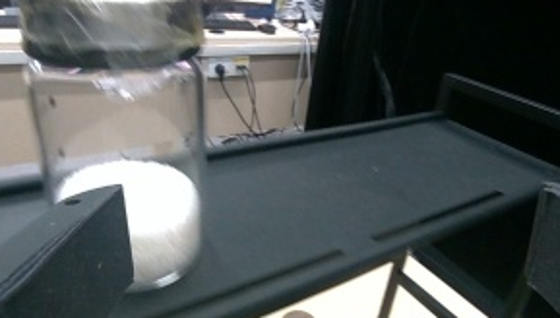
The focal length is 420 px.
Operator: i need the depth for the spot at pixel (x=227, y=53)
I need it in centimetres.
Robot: 165.9 cm
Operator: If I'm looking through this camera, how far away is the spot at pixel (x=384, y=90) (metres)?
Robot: 1.431 m
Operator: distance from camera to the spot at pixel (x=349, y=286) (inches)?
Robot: 25.3 in
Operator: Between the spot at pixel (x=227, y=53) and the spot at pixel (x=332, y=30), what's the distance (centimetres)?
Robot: 47.3 cm
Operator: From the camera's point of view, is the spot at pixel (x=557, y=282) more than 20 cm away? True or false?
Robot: false
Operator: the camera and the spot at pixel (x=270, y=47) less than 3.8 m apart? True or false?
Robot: true
